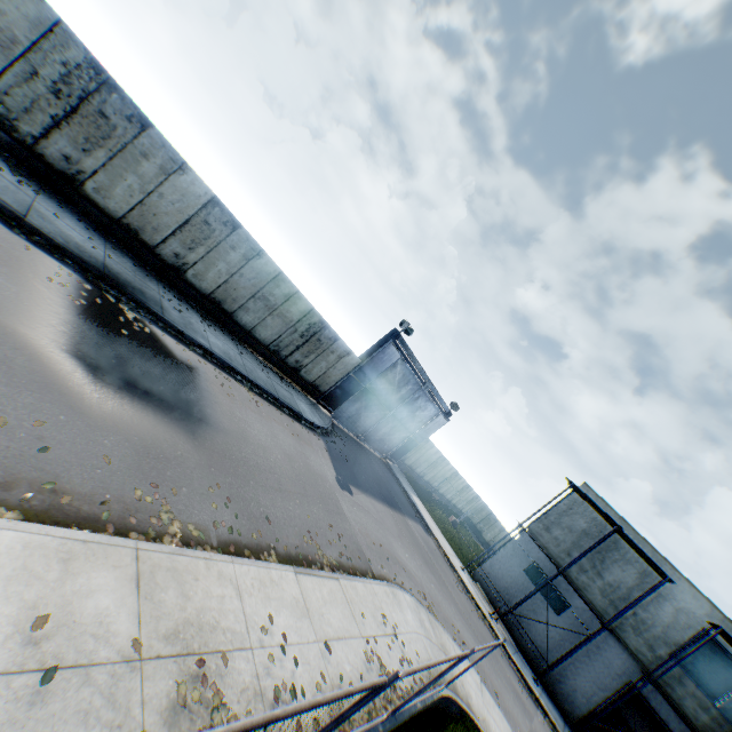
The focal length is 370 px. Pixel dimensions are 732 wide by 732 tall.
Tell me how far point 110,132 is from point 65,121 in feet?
3.20

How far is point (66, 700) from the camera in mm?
3354

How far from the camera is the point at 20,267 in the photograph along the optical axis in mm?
7305

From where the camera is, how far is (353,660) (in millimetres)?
7383

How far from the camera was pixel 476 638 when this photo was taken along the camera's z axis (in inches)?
643

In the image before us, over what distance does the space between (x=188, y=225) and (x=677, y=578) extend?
30.4m

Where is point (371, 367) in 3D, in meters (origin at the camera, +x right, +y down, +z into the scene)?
(0.30, 0.10, 21.00)

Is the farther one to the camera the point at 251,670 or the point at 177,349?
the point at 177,349

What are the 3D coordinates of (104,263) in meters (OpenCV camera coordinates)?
(-7.21, -2.83, 10.10)

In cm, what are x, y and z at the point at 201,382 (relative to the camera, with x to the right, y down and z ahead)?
(-478, 48, 1065)

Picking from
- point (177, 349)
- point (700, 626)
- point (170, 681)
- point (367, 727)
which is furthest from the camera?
point (700, 626)

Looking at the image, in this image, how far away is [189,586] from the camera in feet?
17.4

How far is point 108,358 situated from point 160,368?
1.56 m

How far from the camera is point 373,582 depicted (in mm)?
10695

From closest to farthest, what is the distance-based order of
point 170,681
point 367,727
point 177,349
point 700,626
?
point 170,681 < point 367,727 < point 177,349 < point 700,626

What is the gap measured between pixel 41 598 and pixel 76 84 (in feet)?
39.2

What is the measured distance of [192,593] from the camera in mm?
5270

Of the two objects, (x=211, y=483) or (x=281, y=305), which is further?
(x=281, y=305)

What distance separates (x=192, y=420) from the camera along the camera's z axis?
8828 millimetres

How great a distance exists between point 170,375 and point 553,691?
26.7 metres

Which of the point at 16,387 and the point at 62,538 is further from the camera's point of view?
the point at 16,387

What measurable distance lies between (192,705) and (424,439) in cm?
2576

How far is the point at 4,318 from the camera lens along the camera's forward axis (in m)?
6.06
